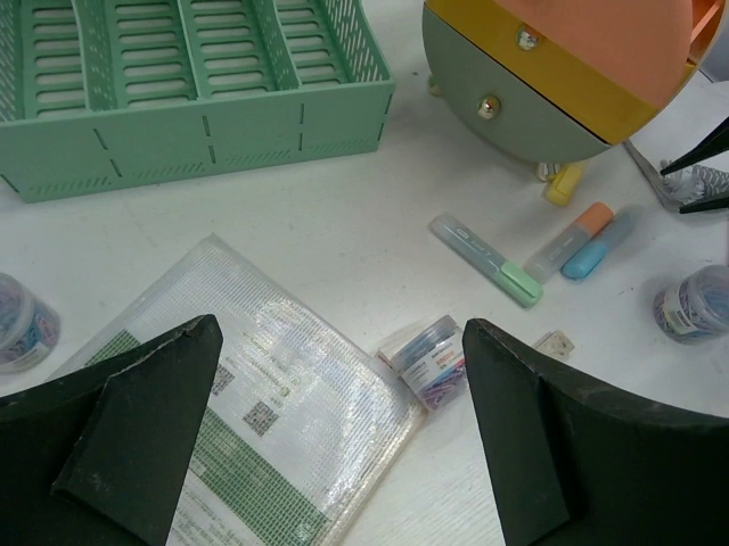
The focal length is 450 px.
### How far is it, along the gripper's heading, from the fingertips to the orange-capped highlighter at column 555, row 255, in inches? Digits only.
8.3

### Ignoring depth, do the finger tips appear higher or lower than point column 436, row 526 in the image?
Higher

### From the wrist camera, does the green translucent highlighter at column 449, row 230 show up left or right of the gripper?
right

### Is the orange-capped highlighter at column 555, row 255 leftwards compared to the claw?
No

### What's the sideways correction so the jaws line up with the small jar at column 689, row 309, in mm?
right: 299

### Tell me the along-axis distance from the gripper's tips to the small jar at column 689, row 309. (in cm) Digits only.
14.5

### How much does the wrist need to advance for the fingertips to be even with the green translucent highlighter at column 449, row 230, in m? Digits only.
0.221

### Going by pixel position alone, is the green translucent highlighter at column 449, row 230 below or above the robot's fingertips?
Above

